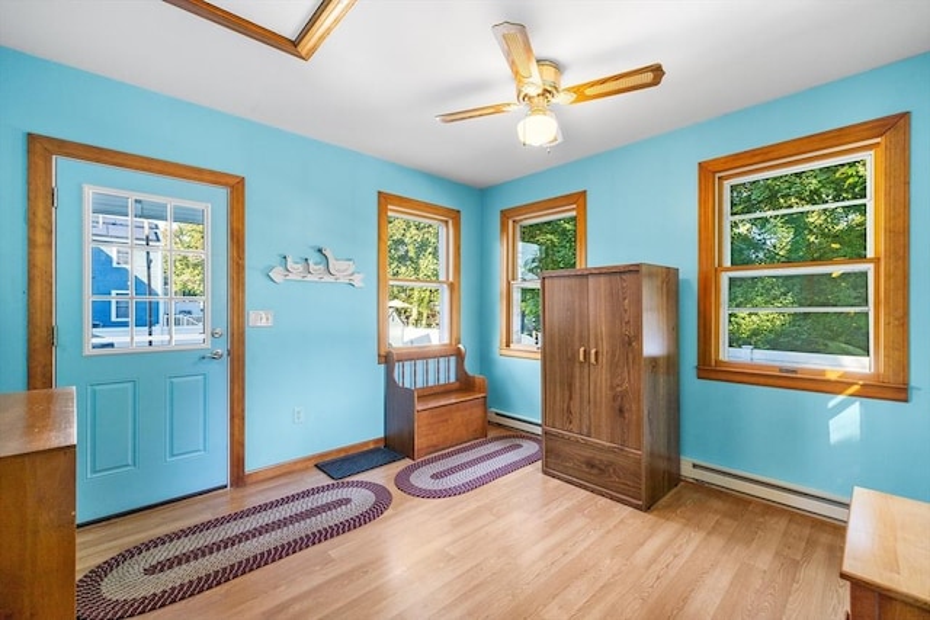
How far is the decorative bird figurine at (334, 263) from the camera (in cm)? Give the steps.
Edges: (318, 250), (355, 268)
Real span ≈ 33.0 cm
Apparent span = √((355 − 318)² + (268 − 250)²) = 41 px
Focal length ≈ 400 px
Depth = focal length × real span / apparent span = 400 × 33.0 / 41 = 322.0 cm
